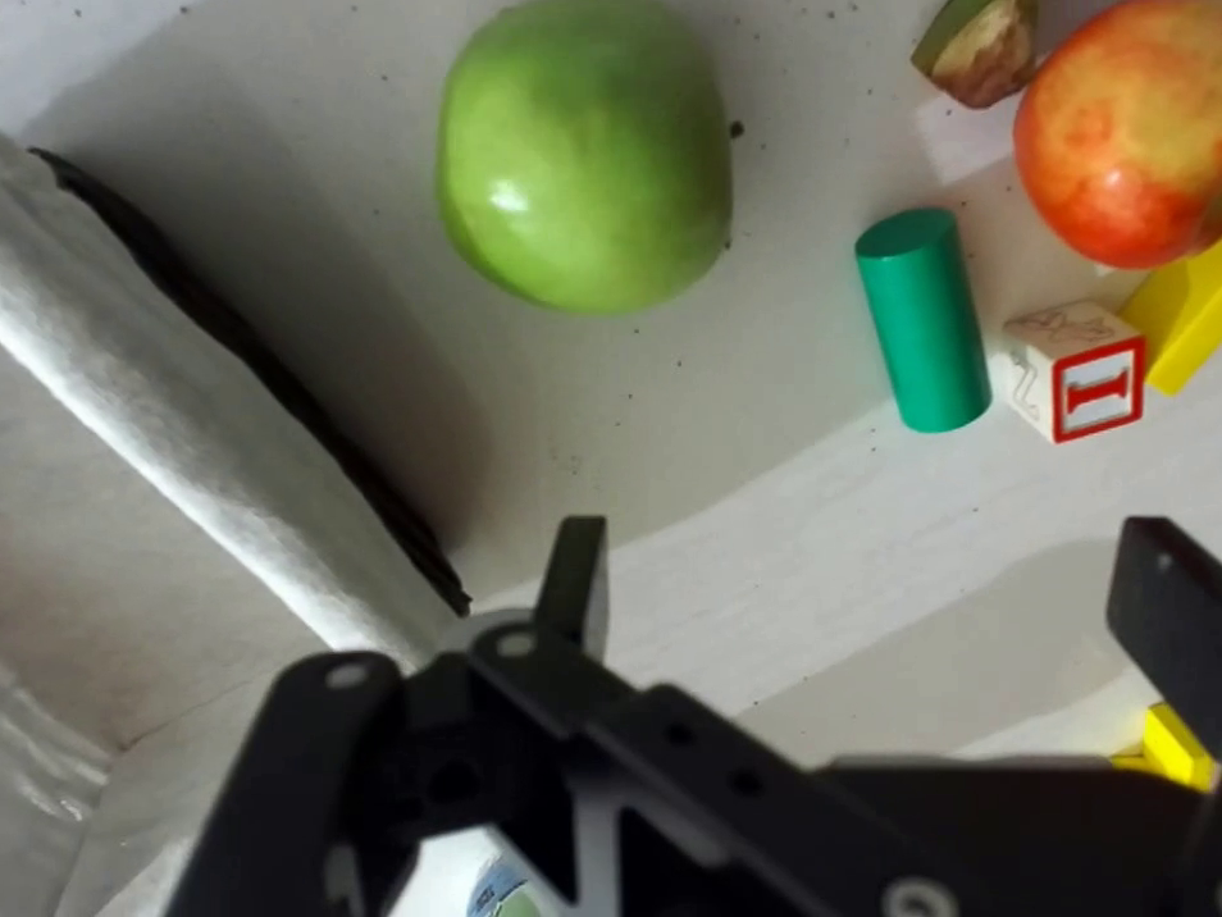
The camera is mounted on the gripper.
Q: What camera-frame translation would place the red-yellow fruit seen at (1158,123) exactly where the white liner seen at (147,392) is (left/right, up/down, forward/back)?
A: 20.9 cm left, 6.4 cm down, 3.8 cm back
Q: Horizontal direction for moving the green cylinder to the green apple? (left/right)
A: Left
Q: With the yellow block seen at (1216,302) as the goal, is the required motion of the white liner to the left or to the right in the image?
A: Right
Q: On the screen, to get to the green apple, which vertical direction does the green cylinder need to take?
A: Up
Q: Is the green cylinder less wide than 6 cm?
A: Yes
